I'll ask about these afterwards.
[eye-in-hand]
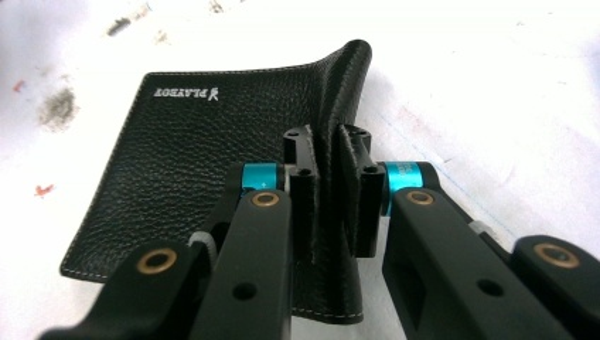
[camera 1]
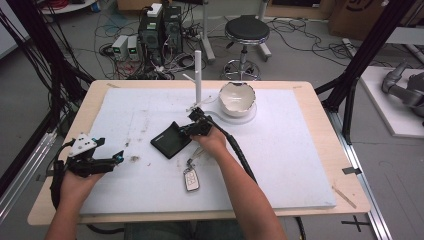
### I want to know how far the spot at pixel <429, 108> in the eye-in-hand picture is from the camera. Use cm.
Close to 12.0 cm.

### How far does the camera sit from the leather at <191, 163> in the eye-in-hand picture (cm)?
The camera is 12.3 cm from the leather at <191, 163> in the eye-in-hand picture.

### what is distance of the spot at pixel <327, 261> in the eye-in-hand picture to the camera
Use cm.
Somewhere near 9.0 cm.

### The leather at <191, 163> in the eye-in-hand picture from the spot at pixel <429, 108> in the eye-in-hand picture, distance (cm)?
~9.6 cm

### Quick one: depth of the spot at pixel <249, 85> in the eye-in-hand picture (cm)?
The spot at pixel <249, 85> in the eye-in-hand picture sits about 12.5 cm away.

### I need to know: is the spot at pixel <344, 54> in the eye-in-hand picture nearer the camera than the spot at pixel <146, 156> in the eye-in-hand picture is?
Yep.

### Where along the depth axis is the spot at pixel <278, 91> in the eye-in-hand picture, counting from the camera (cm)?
The camera is 12.1 cm from the spot at pixel <278, 91> in the eye-in-hand picture.

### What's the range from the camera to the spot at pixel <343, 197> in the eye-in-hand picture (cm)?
The spot at pixel <343, 197> in the eye-in-hand picture sits about 9.7 cm away.

